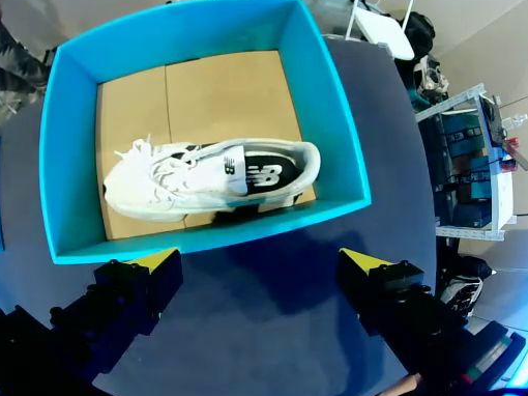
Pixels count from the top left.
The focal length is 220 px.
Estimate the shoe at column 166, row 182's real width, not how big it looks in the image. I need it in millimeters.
~78 mm

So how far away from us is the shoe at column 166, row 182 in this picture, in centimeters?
~23.3 cm

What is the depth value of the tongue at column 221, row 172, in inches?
~8.9 in

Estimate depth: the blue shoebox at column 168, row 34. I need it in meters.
~0.260 m

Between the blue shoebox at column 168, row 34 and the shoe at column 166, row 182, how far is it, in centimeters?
~22.3 cm

